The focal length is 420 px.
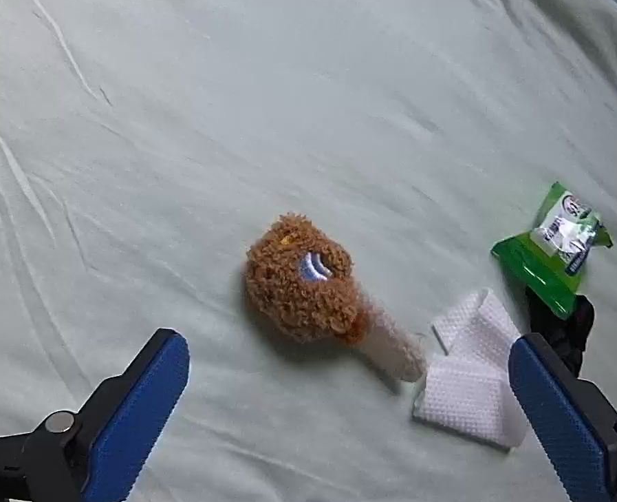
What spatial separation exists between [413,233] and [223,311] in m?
0.13

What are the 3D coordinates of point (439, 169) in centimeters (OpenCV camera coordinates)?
(9.4, -5.9, 29.2)

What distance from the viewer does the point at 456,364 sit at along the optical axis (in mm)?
257

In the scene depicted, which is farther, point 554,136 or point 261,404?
point 554,136

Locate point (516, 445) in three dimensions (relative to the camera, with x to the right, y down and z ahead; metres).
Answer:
(0.148, 0.145, 0.260)

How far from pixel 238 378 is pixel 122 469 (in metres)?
0.16

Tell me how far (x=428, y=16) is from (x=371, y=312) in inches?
10.43

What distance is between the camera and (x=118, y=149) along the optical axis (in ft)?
0.77

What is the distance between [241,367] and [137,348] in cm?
5.9

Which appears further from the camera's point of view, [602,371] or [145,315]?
[602,371]

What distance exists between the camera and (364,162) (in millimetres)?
277

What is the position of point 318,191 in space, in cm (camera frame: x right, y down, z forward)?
(0.6, -3.7, 26.4)

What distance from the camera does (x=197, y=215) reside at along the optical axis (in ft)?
0.79

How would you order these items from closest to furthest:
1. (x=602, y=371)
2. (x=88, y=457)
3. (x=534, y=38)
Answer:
(x=88, y=457), (x=602, y=371), (x=534, y=38)

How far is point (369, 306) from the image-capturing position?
0.23 meters

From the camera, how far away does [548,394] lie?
0.272 feet

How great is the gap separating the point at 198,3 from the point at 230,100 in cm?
8.8

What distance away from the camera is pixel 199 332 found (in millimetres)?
230

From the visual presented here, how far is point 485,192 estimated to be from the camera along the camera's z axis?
30.0 centimetres

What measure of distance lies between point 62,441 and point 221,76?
24.5 cm

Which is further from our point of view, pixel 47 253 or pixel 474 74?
pixel 474 74

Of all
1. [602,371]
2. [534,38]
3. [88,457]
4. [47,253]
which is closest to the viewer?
[88,457]

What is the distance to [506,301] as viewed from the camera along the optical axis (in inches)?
11.29
